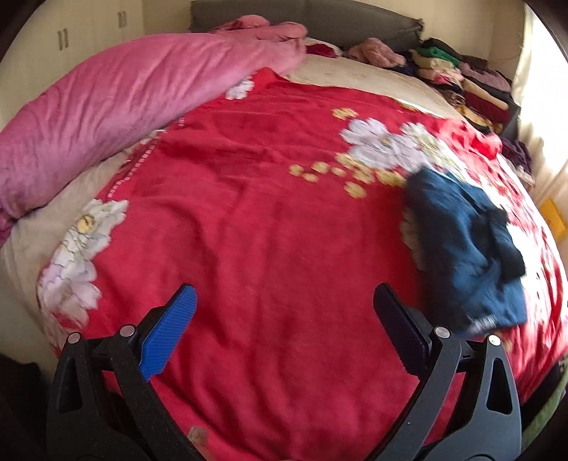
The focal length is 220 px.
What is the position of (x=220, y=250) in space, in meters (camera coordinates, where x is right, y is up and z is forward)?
(-0.056, -0.021, 0.188)

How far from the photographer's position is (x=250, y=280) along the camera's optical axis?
0.575 feet

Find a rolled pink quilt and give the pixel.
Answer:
[107, 103]

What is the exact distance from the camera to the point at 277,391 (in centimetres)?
12.7

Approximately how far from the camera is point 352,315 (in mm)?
162

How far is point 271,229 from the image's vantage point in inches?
8.21

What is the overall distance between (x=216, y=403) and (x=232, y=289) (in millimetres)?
95

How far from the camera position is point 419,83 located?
1012 mm

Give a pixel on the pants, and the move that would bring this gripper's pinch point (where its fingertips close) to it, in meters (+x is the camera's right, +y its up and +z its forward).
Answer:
(465, 248), offset (0.165, 0.015, 0.016)

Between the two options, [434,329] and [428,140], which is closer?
[434,329]

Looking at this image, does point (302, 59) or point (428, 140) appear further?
point (302, 59)

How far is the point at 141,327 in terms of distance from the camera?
6.7cm

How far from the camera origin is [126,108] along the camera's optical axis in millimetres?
266

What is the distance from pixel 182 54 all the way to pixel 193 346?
0.51 m

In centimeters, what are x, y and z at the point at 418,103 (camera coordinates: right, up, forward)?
(53.4, 49.0, 64.6)

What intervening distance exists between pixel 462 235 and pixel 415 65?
195.0cm

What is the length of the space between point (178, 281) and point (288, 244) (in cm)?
10.4

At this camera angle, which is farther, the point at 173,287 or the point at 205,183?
the point at 205,183

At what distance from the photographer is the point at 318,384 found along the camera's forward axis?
0.427ft
